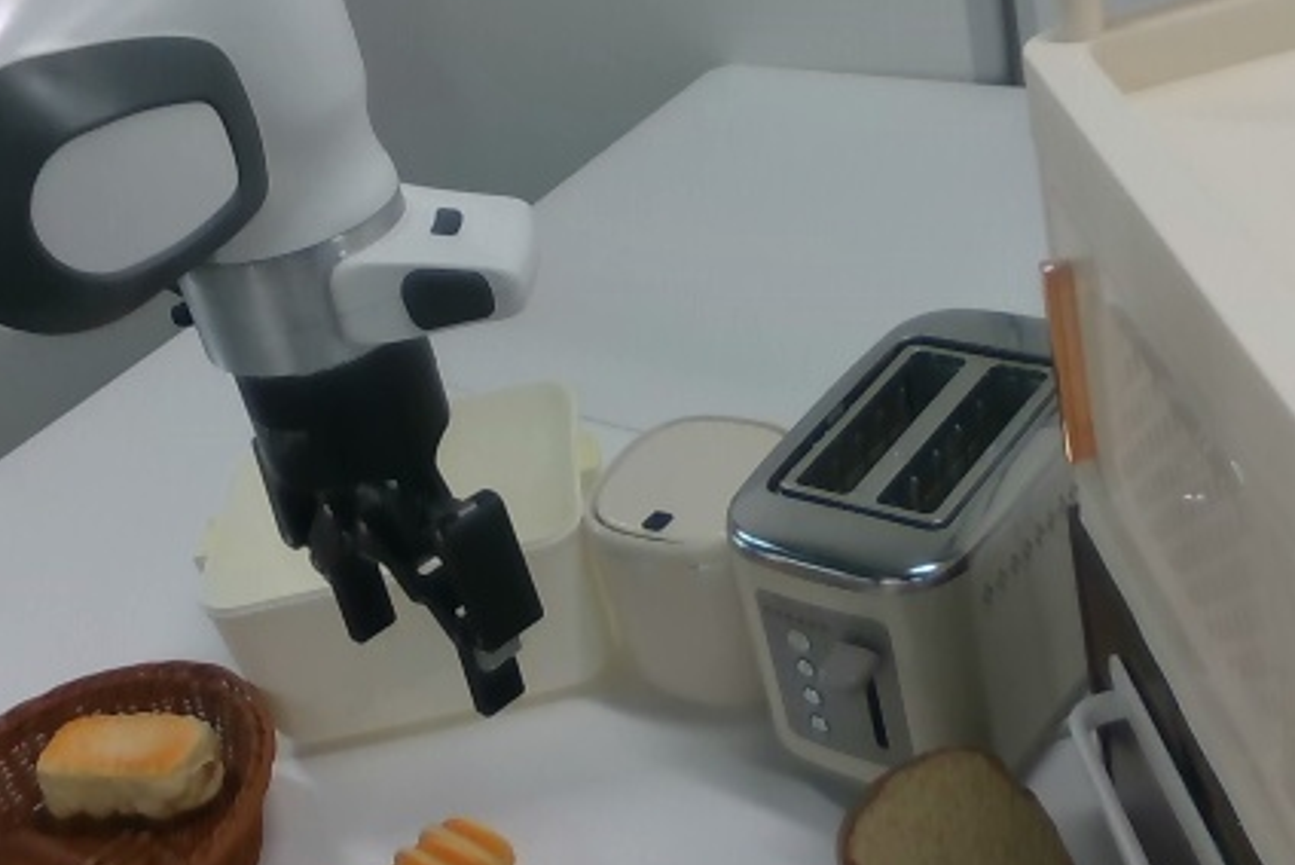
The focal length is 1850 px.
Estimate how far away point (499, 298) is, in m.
0.66
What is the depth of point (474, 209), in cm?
68.6
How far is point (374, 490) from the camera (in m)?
0.72
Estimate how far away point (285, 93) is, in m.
0.62
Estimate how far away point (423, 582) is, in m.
0.72
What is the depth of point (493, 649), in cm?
70.6
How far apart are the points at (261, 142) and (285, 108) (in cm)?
1.4
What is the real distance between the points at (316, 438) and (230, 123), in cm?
13.7
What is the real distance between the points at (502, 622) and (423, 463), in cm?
6.8
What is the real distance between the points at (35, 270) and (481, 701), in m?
0.27
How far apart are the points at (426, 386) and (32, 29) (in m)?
0.20
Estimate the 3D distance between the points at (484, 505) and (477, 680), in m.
0.08
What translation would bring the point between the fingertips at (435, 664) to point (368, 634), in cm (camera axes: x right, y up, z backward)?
-3.3, 1.0, -2.7
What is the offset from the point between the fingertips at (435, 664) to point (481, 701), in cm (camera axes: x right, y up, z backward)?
2.4, -0.9, 4.5
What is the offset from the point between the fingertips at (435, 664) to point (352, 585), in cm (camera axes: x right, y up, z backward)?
-3.7, 3.2, -1.4
